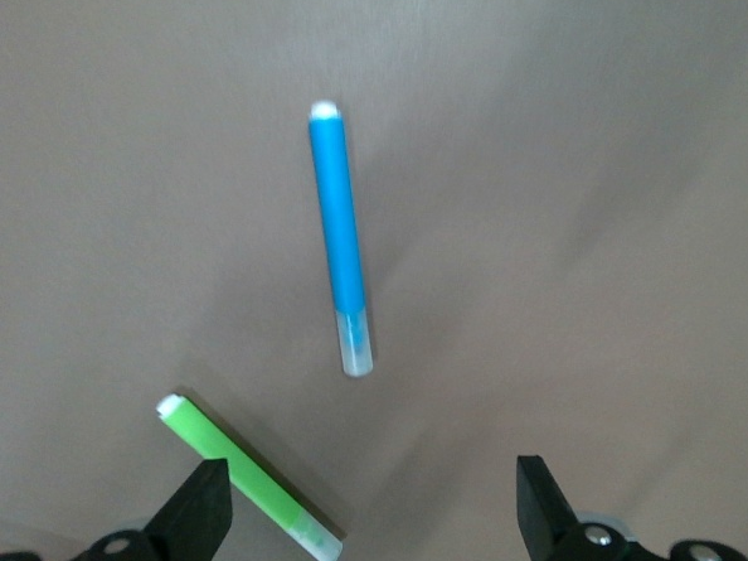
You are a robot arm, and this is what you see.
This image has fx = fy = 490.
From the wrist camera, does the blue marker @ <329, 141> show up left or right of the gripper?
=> left
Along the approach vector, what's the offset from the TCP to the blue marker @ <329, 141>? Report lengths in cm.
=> 6.5
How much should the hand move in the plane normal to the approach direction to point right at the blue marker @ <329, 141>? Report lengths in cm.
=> 2.2 to the left, 11.8 up
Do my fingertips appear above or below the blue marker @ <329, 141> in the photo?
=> below
